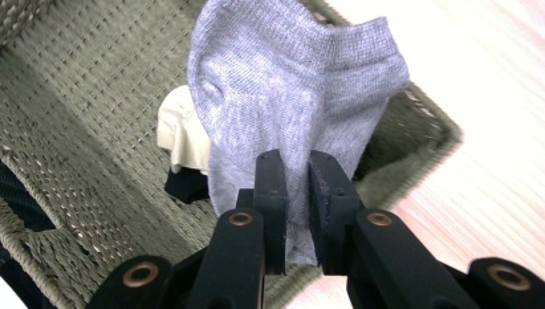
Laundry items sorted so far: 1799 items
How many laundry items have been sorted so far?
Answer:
1799 items
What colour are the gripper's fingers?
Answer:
The gripper's fingers are black.
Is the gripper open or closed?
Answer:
The gripper is nearly closed, with fabric between its fingertips.
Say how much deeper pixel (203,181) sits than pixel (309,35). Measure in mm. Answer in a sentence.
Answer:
The depth offset of pixel (203,181) relative to pixel (309,35) is 175 mm.
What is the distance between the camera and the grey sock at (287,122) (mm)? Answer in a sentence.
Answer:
Judging by eye, the grey sock at (287,122) is 100 mm from the camera.
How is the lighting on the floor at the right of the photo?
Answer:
Very bright, partly washed out
